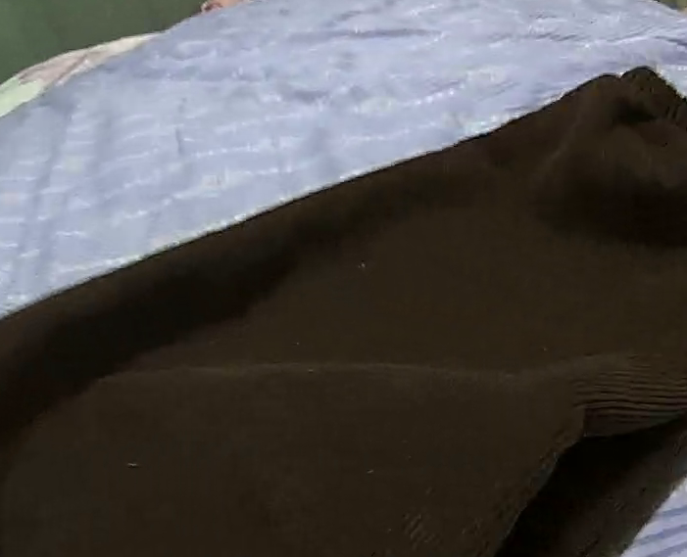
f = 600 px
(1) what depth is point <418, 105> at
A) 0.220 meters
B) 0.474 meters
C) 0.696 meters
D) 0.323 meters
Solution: B
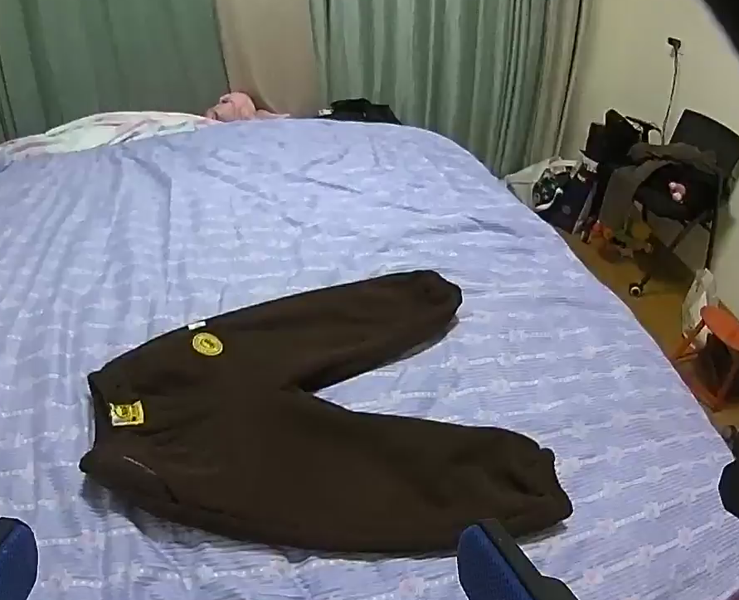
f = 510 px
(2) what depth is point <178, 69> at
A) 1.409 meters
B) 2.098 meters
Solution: B
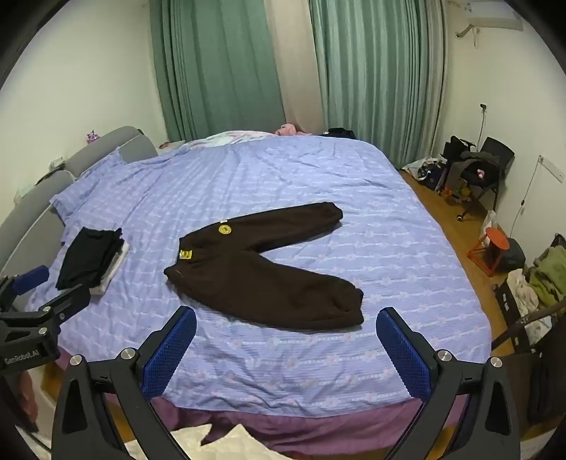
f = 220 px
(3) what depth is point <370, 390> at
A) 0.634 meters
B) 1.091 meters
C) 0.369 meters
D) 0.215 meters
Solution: C
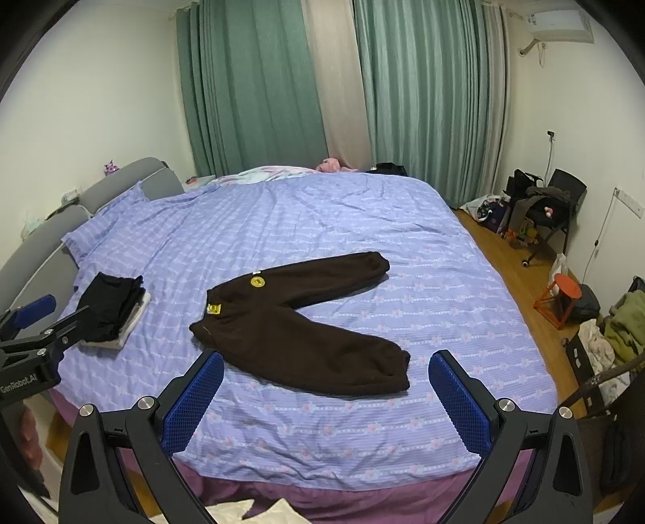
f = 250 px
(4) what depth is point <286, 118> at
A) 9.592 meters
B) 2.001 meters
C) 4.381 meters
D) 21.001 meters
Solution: B
